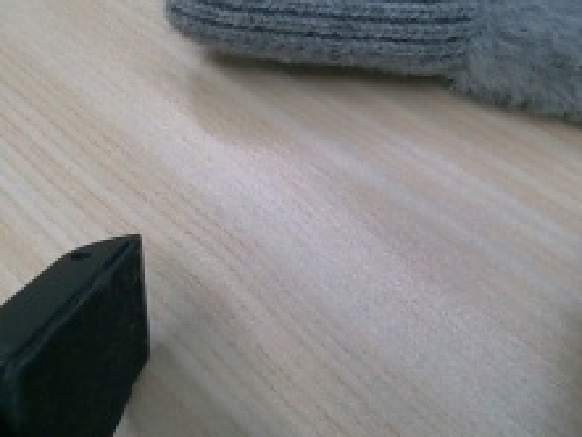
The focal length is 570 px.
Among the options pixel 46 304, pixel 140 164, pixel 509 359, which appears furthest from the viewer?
pixel 140 164

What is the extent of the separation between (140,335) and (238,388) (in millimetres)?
22

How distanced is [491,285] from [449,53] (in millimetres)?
49

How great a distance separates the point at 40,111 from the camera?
13.3 centimetres

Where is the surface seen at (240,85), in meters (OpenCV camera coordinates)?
(-0.011, -0.031, 0.133)

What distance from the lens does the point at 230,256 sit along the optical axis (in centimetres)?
11.3

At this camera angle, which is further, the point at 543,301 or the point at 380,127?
the point at 380,127

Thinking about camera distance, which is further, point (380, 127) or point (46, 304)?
point (380, 127)

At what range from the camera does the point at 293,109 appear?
0.13 m

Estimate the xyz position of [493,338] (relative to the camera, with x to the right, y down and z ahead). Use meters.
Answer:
(0.037, 0.022, 0.102)

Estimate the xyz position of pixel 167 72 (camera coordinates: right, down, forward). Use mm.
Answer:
(-29, -34, 137)

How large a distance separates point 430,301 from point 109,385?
5.8cm

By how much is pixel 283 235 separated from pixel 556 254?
54 mm

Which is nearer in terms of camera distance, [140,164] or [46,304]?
[46,304]

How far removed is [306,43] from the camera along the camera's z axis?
0.12 meters

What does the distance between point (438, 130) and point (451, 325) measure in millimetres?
44

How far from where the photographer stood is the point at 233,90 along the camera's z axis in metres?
0.13

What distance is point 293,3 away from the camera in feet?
0.38

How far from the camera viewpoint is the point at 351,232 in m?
0.11

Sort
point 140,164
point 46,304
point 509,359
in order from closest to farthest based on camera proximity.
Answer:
1. point 46,304
2. point 509,359
3. point 140,164

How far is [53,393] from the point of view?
2.51 inches

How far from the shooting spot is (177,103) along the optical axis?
5.19 inches

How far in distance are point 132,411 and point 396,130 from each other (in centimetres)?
7.7
